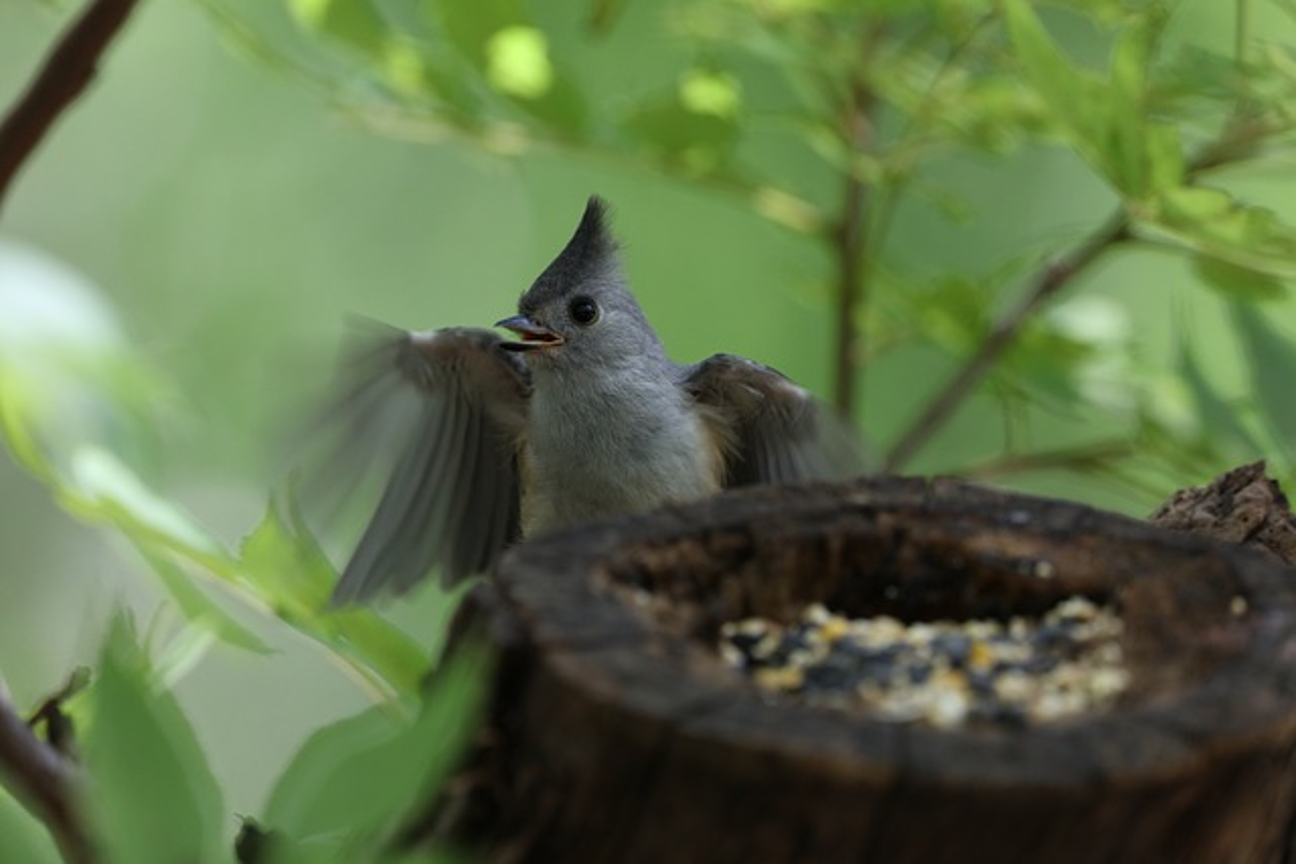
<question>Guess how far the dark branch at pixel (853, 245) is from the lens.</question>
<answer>0.80 metres.</answer>
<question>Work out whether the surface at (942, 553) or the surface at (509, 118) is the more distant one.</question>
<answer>The surface at (509, 118).</answer>
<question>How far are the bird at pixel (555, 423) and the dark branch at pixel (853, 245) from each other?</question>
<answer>0.10 metres.</answer>
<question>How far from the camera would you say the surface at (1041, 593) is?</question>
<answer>0.58 metres.</answer>
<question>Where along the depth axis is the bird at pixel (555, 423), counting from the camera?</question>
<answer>0.78 metres.</answer>
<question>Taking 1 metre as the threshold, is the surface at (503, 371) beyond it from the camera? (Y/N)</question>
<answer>N.</answer>
